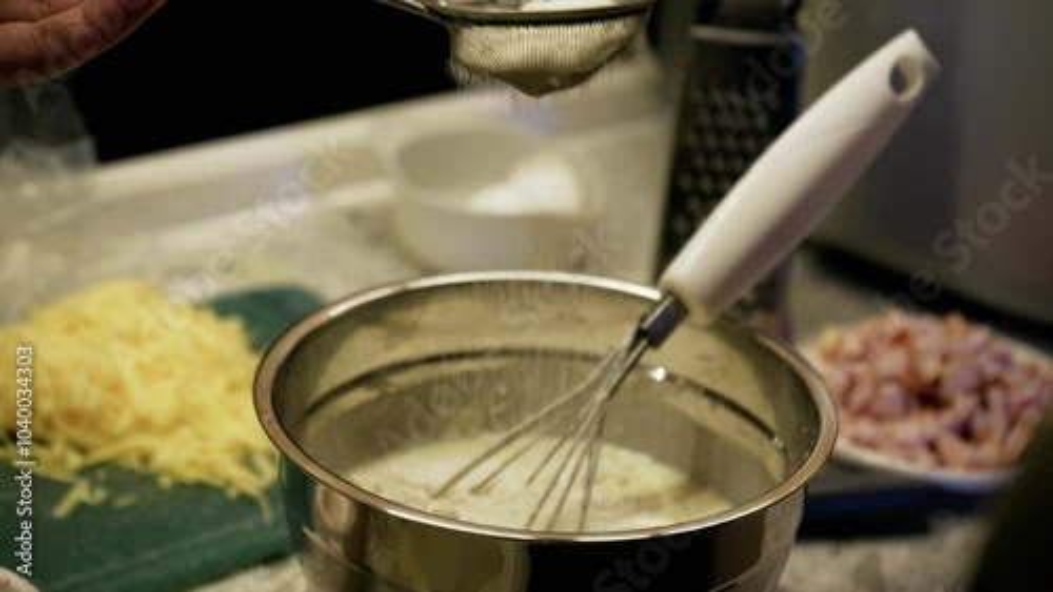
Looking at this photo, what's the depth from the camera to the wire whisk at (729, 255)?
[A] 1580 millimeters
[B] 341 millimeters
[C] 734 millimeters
C
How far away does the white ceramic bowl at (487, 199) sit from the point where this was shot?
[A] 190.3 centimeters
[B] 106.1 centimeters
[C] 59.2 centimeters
B
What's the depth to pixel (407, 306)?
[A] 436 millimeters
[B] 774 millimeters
B
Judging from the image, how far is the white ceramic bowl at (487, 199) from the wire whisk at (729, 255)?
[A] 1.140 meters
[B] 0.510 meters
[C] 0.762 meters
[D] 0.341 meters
D
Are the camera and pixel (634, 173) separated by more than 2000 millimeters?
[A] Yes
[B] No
B
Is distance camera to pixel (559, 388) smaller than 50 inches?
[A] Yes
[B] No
A
